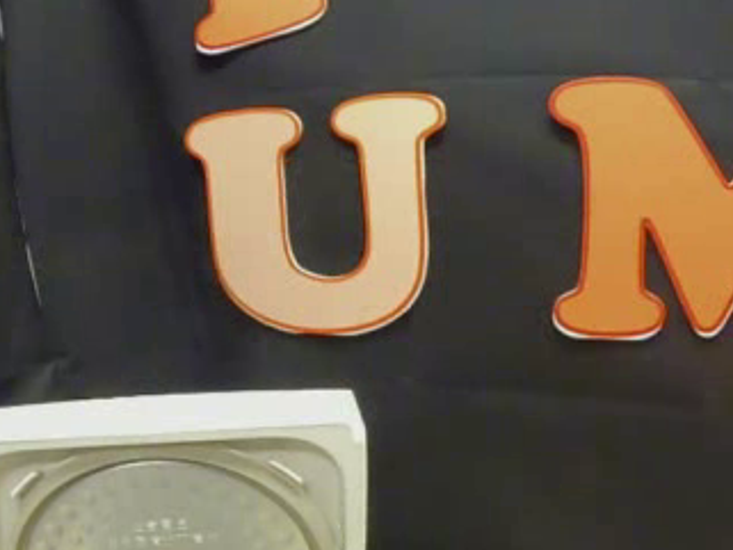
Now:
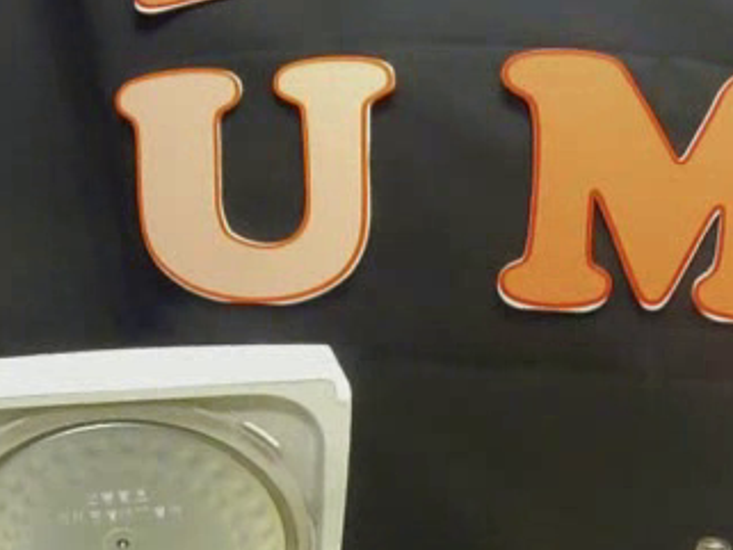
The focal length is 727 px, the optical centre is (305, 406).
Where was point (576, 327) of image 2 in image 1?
[633, 355]
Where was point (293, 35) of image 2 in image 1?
[347, 71]
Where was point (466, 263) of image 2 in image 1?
[523, 294]
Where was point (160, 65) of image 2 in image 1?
[224, 104]
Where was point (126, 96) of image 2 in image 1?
[194, 136]
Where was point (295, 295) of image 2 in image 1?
[361, 326]
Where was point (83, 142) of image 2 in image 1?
[157, 181]
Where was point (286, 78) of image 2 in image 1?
[342, 116]
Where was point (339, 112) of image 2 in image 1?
[393, 149]
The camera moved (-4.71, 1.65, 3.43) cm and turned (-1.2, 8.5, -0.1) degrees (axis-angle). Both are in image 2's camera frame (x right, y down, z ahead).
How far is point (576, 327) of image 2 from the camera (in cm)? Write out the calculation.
Match in image 1: (633, 355)
Lens distortion: too large to triangulate
Depth ≈ 73.6 cm
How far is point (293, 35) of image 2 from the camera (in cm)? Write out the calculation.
Match in image 1: (347, 71)
Lens distortion: too large to triangulate
Depth ≈ 70.6 cm
